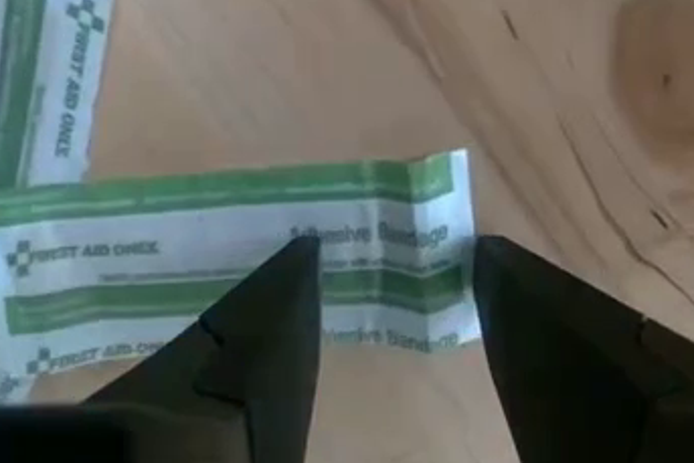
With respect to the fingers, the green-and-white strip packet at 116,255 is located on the left.
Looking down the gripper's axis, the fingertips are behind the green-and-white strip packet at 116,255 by 0.5 centimeters.
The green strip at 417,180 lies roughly 1.4 centimeters from the fingertips.
